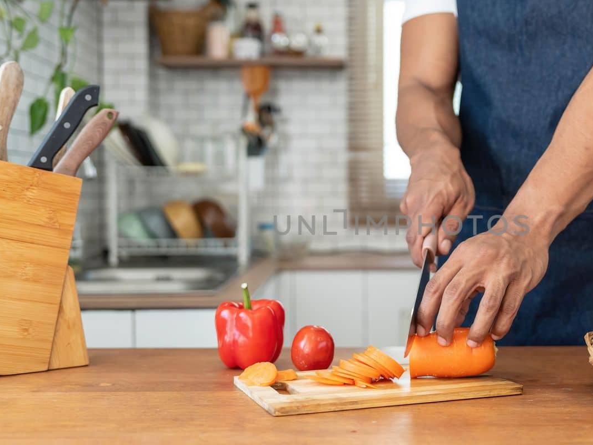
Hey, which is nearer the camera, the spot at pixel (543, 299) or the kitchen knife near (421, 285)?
The kitchen knife near (421, 285).
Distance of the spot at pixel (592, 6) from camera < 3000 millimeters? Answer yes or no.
Yes.
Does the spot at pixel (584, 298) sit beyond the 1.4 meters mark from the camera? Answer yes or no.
Yes.
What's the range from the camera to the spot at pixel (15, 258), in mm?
1398 millimeters.
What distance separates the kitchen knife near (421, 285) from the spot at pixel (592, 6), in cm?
57.8 centimeters.
